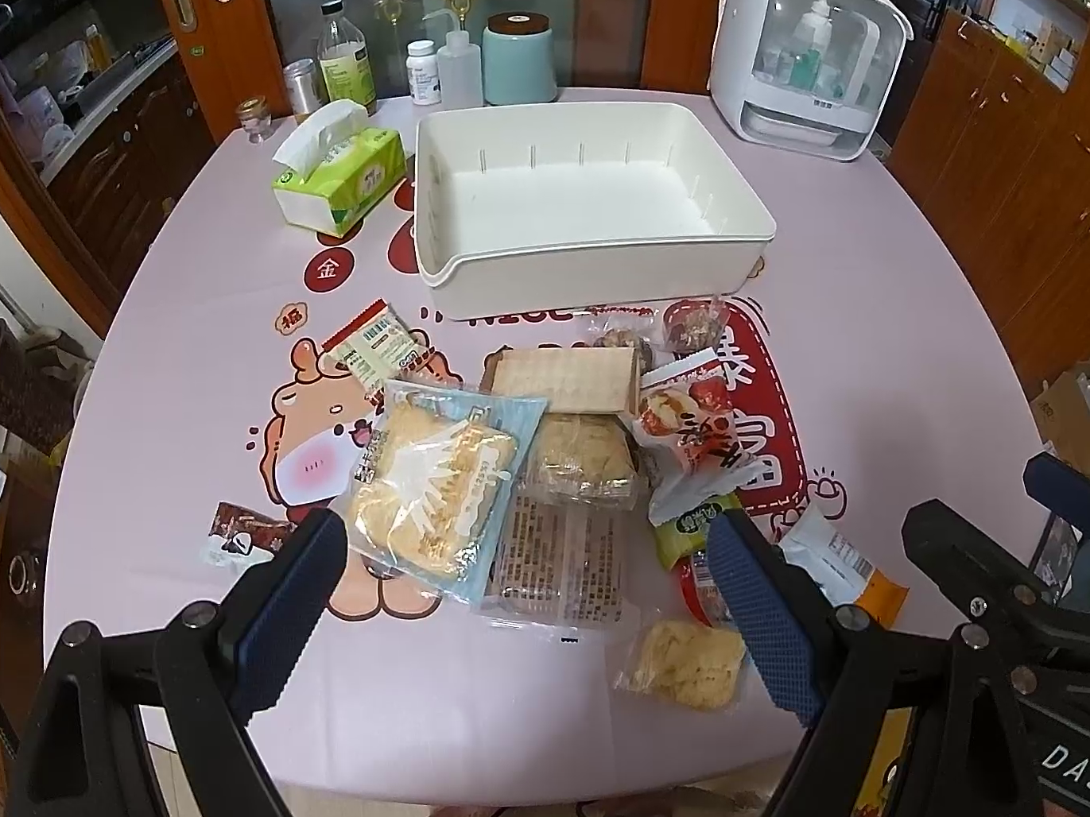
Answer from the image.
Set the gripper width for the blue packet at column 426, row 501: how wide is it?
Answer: about 10.4 cm
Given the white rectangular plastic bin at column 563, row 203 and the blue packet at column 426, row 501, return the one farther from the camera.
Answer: the white rectangular plastic bin
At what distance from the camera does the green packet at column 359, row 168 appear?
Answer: about 46.0 cm
